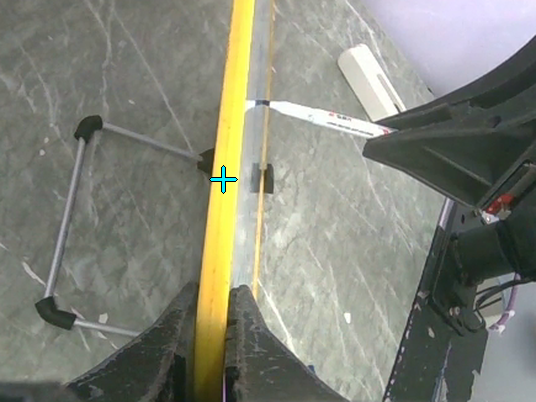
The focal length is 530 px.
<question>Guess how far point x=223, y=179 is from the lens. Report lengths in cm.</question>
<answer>12.5</answer>
